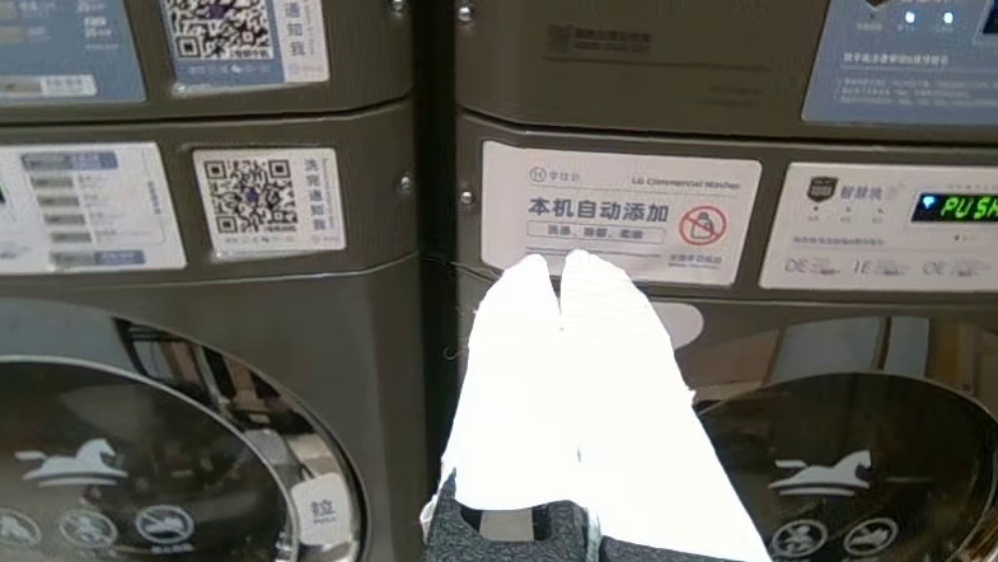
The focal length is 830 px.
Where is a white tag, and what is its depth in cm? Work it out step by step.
Location: (652, 209)
Opposite edges: (483, 206), (748, 224)
Span in the image = √((748 − 483)² + (224 − 206)²) = 266 px
Actual span ≈ 18.8 cm
Distance from the camera = focal length × actual span / span in the image = 830 × 18.8 / 266 = 58.7 cm
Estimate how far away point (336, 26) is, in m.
0.529
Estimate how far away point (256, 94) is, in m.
0.550
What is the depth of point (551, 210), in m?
0.590
